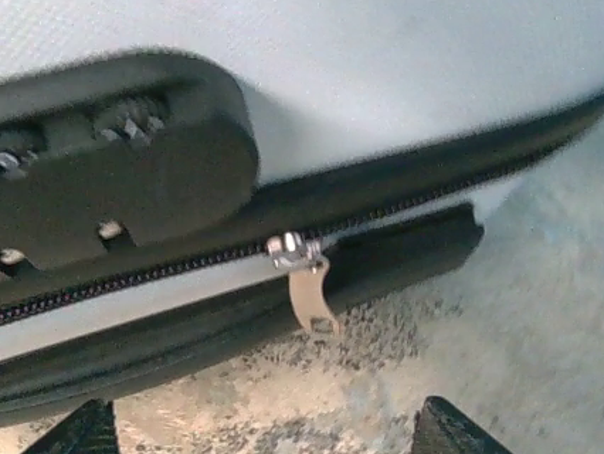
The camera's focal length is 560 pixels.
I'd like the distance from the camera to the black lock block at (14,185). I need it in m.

Around 0.07 m.

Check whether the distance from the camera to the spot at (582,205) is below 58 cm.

Yep.

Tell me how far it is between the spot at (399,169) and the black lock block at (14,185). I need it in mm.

Around 77 mm.

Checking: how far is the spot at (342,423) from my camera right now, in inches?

Around 8 in.

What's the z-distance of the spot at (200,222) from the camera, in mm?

Around 89 mm.

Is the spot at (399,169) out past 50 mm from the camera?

Yep.

